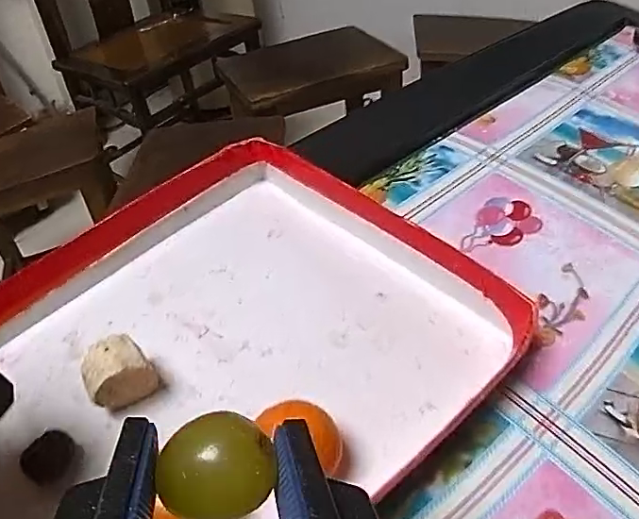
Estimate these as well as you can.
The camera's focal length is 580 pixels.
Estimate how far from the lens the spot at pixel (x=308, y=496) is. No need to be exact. That's 9 centimeters.
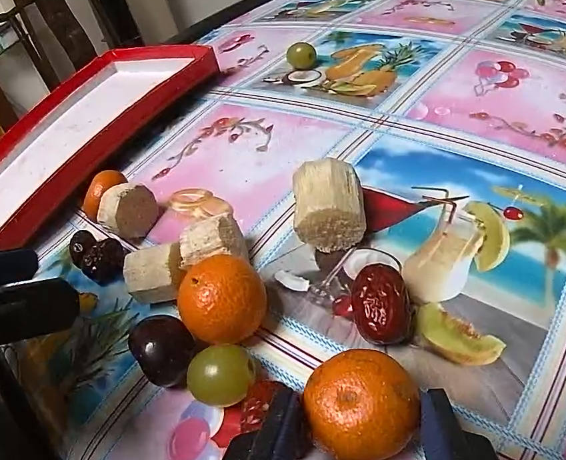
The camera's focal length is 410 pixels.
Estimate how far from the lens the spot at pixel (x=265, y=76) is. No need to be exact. That's 34 centimeters.
